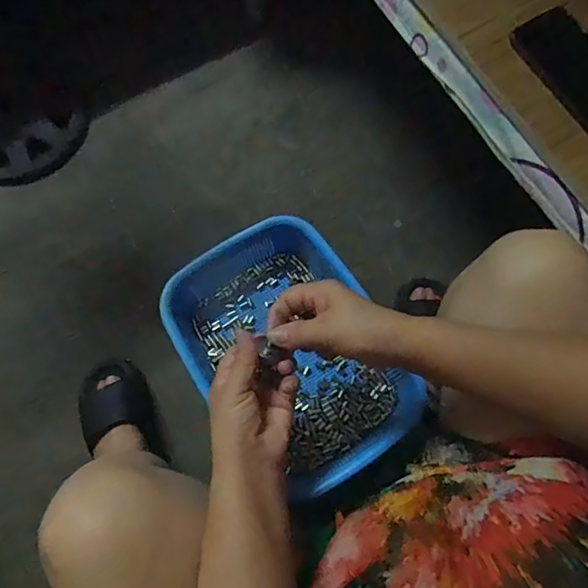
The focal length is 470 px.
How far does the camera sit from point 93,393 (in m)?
0.788

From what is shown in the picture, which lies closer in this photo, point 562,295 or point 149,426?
point 562,295

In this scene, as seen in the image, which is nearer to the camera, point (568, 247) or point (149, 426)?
point (568, 247)

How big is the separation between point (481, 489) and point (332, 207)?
699mm

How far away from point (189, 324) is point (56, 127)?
2.170 feet

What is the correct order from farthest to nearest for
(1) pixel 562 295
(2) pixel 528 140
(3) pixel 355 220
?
(3) pixel 355 220 > (2) pixel 528 140 > (1) pixel 562 295

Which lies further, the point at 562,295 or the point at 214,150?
the point at 214,150

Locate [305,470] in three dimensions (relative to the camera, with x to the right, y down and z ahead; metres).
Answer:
(0.013, 0.200, 0.535)

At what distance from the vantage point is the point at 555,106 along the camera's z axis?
0.545 meters

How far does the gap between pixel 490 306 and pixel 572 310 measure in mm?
71

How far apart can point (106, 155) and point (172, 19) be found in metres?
0.311

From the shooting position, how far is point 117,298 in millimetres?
958

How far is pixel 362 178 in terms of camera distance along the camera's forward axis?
0.943m

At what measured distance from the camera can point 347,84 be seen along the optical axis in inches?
39.44

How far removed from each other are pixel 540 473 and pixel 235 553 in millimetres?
265

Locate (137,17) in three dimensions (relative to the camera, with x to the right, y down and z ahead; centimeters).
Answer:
(-31.5, -55.5, 94.7)

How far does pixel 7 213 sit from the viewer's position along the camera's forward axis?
96.5 centimetres

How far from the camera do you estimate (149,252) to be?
96.1cm

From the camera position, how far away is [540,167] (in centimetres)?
53.1

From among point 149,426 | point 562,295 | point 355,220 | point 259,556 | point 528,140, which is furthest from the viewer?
point 355,220

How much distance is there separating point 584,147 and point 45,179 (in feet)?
3.169

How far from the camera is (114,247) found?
965 millimetres

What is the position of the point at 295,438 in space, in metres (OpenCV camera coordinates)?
(0.002, 0.168, 0.547)
